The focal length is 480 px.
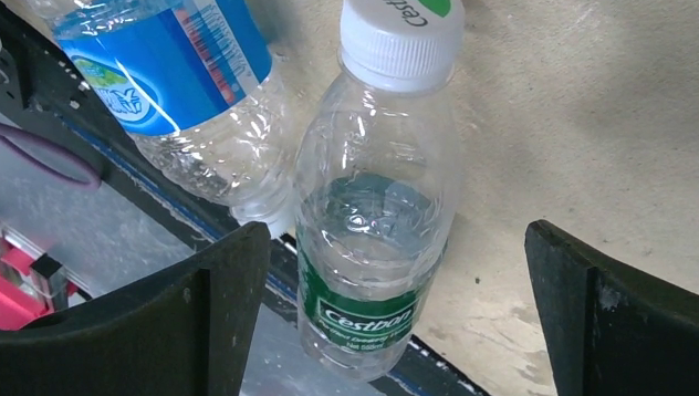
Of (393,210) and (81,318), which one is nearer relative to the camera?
(81,318)

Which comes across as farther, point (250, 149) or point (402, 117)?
point (250, 149)

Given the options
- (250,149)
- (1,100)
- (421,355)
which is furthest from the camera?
(1,100)

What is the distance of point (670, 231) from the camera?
6.44 inches

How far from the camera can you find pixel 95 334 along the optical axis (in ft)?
0.232

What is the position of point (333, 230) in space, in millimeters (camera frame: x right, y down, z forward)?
(-5, 11, 168)

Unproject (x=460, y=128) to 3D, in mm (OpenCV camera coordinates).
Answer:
(43, -27, 181)

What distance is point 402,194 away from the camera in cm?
16.2

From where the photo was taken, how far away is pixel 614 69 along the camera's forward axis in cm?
13.3

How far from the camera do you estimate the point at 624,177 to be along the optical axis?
158 millimetres

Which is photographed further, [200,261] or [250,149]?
[250,149]

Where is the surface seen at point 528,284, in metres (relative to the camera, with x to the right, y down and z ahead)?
(0.088, 0.043, 0.229)

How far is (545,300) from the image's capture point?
126mm

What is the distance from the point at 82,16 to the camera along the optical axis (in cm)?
15.0

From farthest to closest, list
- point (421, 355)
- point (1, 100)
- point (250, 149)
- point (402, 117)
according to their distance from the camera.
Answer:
point (1, 100) > point (421, 355) > point (250, 149) > point (402, 117)

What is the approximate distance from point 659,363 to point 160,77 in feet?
0.510

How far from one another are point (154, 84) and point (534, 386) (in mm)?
282

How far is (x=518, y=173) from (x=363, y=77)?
8.7 centimetres

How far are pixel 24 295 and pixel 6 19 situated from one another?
76.3 centimetres

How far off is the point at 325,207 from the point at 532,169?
0.080 meters

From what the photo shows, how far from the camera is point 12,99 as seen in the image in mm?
353

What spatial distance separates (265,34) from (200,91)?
0.157ft

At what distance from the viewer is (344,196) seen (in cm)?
15.9
